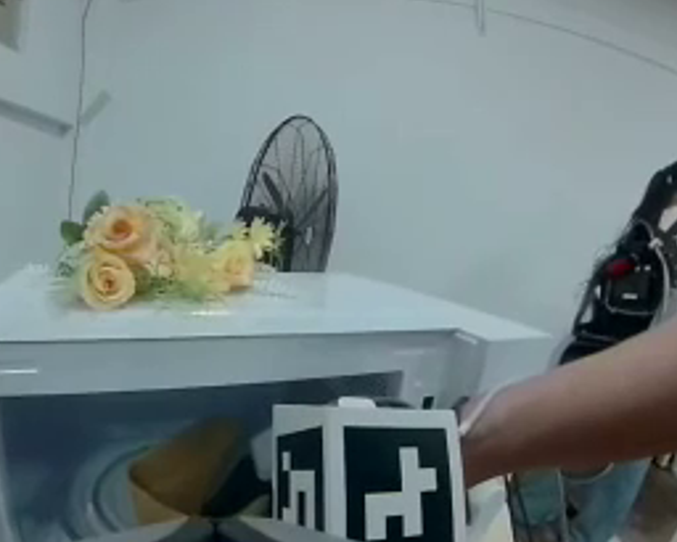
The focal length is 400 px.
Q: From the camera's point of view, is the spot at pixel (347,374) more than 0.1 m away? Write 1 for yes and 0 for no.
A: 1
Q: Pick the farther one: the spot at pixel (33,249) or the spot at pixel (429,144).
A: spot at pixel (429,144)
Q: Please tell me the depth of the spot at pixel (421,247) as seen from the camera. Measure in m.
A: 1.83
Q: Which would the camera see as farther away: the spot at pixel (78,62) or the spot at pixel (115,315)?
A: spot at pixel (78,62)
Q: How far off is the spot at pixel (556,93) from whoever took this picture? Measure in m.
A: 1.88
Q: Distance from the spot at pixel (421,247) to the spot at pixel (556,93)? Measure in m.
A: 1.01
